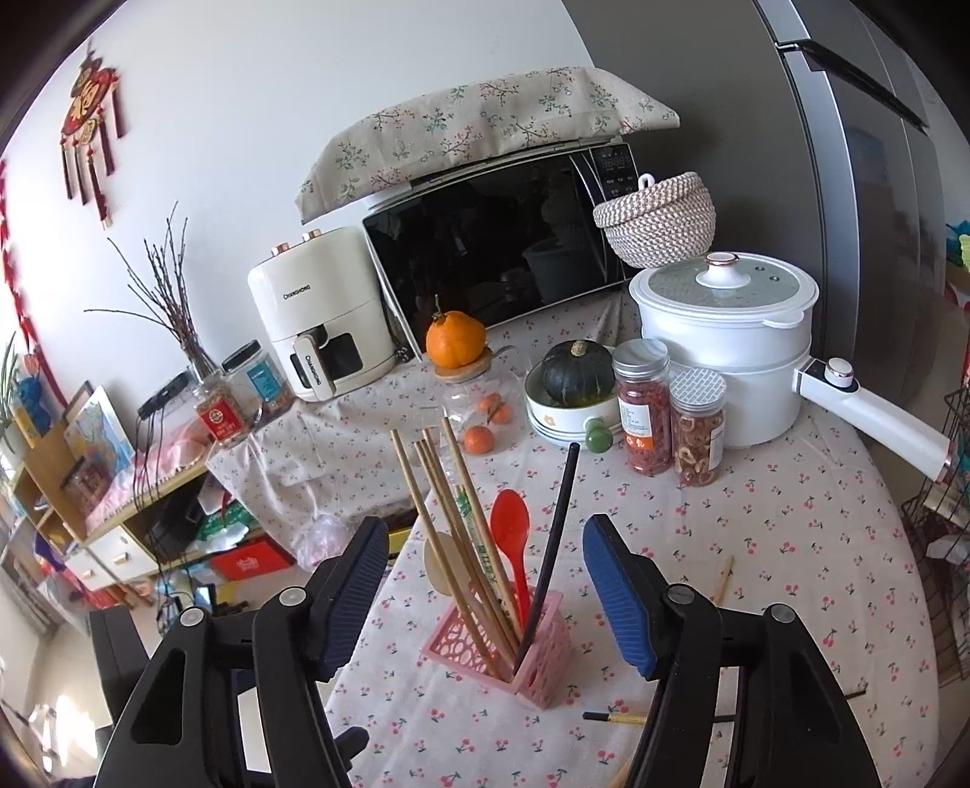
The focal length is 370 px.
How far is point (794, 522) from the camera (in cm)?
27.2
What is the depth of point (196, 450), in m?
0.696
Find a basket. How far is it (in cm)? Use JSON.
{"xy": [658, 225], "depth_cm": 36.2}
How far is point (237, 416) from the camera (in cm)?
62.8
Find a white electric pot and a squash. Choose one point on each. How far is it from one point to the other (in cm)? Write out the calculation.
White electric pot: pixel (729, 313), depth ~ 27.8 cm
Squash: pixel (456, 337), depth ~ 45.3 cm
Offset in the image plane ~ 25.9 cm
Depth offset = 45.3 - 27.8 = 17.5 cm
Distance = sqrt(offset in the image plane**2 + depth offset**2) = sqrt(25.9**2 + 17.5**2) = 31.3 cm
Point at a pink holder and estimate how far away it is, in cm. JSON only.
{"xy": [544, 685], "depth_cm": 22.9}
